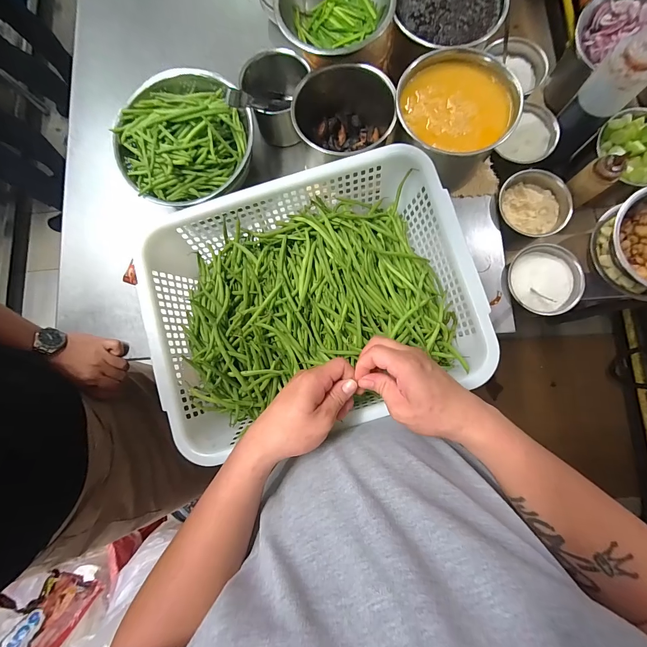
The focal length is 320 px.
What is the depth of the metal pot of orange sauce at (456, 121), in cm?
49.0
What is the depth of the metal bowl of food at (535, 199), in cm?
53.8
